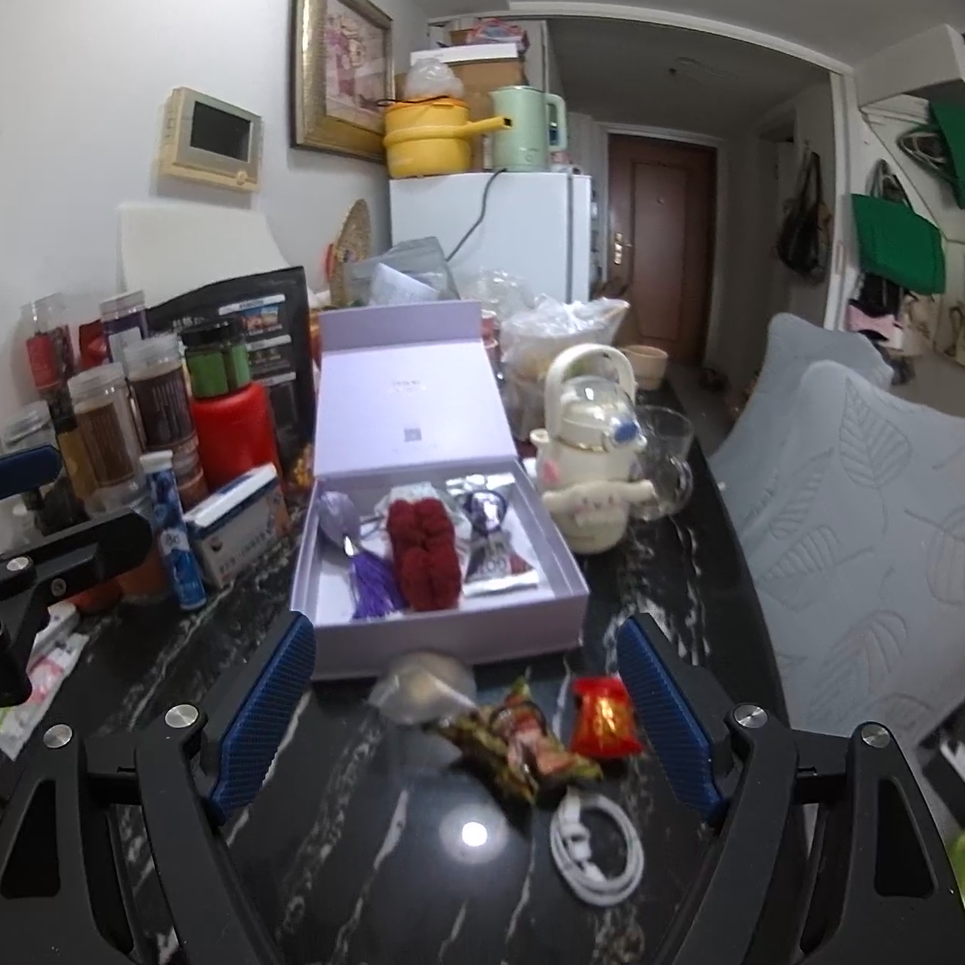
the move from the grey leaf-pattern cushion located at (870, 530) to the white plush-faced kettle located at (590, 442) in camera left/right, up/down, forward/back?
11.9in left, 3.2in up, 1.9in forward
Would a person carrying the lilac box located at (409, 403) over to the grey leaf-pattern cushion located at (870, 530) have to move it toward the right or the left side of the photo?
right
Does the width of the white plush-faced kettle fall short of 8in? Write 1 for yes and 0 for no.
1
